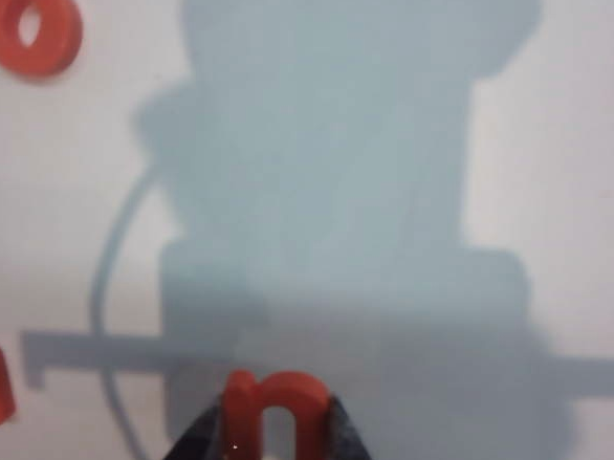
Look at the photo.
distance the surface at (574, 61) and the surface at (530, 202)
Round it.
3 cm
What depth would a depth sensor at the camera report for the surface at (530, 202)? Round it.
12 cm
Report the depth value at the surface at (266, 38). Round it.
12 cm
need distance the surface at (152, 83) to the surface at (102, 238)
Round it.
4 cm
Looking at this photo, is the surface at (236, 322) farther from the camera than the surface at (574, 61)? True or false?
True
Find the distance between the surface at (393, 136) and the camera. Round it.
12 cm
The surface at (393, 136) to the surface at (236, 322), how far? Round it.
7 cm
